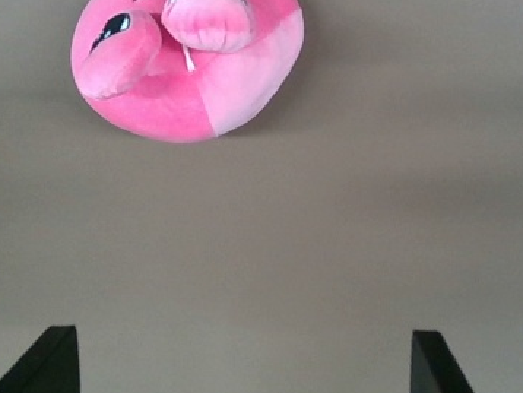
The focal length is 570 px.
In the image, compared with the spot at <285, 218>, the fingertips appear lower.
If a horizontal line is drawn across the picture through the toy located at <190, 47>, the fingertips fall below it.
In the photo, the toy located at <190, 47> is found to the left of the gripper.
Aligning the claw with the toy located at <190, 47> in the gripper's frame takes 4.7 centimetres left and 9.2 centimetres up.
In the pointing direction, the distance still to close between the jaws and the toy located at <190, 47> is 19.4 centimetres.
